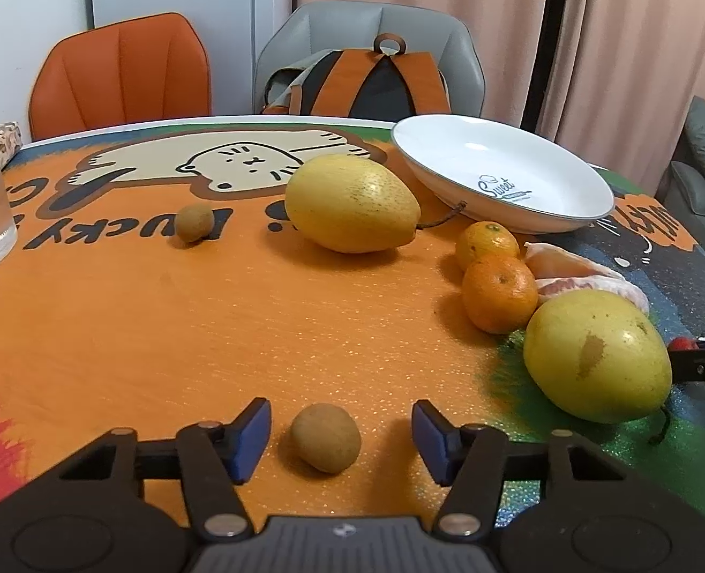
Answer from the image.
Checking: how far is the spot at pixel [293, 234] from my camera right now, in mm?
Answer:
270 mm.
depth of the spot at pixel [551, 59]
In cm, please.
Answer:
131.0 cm.
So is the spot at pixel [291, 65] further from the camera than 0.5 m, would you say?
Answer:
Yes.
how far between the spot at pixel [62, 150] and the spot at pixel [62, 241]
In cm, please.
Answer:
26.7 cm.
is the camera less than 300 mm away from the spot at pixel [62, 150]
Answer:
No.
